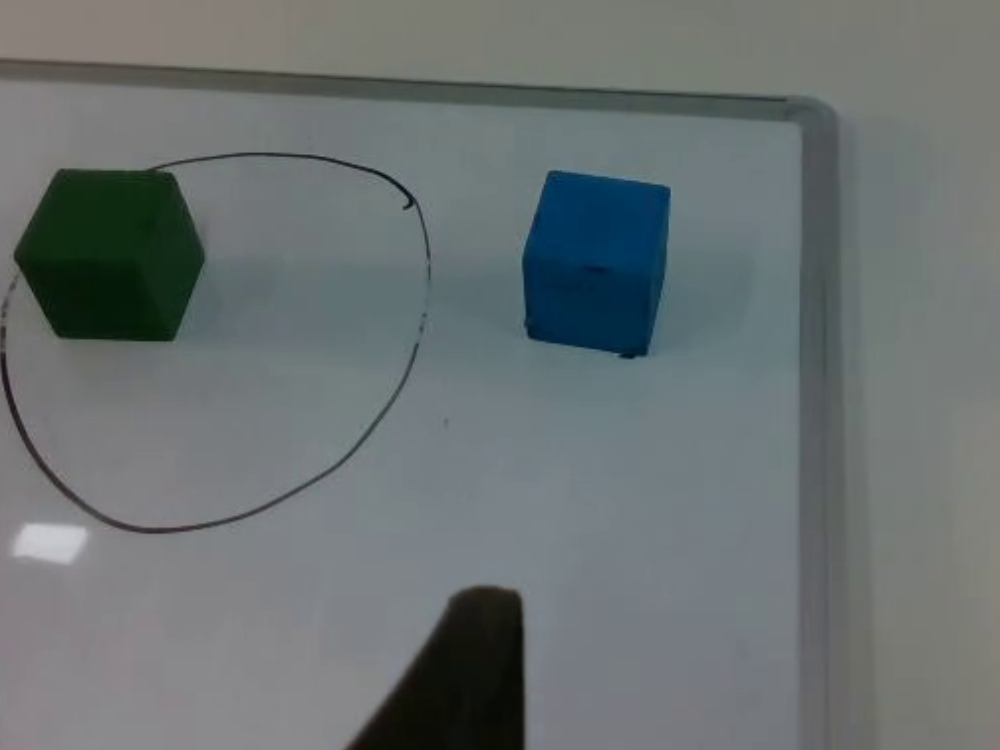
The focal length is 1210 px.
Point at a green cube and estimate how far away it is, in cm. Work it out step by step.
Pixel: (110, 252)
Opposite edges: (14, 254), (203, 254)
Span in pixels = 203 − 14 = 189 px
Physical span ≈ 7.6 cm
Distance = focal length × physical span / span in pixels = 1210 × 7.6 / 189 = 48.7 cm
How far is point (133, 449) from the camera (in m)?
0.458
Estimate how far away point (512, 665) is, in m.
0.103
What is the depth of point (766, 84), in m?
0.603
